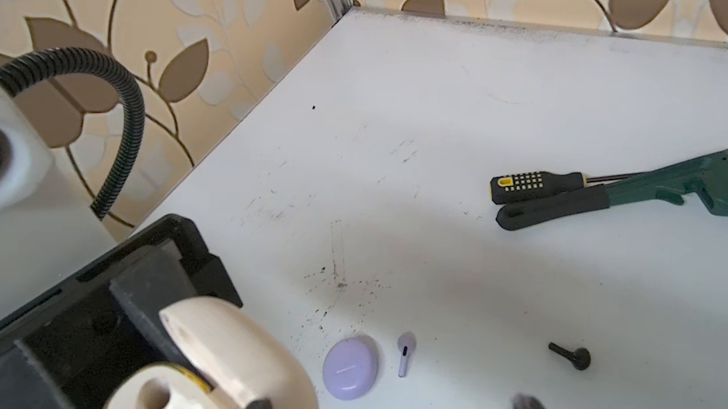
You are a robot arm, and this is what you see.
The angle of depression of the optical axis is 47°.
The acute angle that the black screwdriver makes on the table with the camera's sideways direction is 3°.
